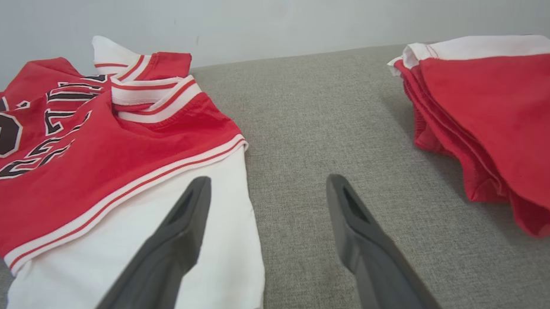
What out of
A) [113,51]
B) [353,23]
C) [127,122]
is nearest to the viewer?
[127,122]

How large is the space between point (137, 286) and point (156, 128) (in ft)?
0.687

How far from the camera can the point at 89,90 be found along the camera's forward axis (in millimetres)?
288

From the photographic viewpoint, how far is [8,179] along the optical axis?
0.220 meters

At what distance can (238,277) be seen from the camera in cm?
14.8

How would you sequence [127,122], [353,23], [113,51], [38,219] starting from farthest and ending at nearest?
[353,23]
[113,51]
[127,122]
[38,219]

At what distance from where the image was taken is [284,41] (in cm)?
55.9

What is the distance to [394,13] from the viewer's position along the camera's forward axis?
1.757 ft

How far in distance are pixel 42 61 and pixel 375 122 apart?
1.253 feet

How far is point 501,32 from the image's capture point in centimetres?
55.2

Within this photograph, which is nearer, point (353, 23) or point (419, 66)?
point (419, 66)

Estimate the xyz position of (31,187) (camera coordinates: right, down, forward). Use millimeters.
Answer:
(-176, 24, 206)

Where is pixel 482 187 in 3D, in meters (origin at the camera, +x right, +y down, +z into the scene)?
(0.123, 0.019, 0.167)

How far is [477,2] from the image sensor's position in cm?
52.4

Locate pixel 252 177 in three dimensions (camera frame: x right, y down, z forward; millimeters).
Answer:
(-16, 17, 207)

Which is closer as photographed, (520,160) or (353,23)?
(520,160)

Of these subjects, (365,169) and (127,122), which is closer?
(365,169)

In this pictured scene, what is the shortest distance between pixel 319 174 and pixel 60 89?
266 millimetres

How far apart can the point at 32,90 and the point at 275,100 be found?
0.255 meters

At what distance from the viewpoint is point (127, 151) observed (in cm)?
21.4

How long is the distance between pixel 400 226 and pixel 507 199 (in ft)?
0.219

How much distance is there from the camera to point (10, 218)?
0.609 ft

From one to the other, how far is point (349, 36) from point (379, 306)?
1.854 ft
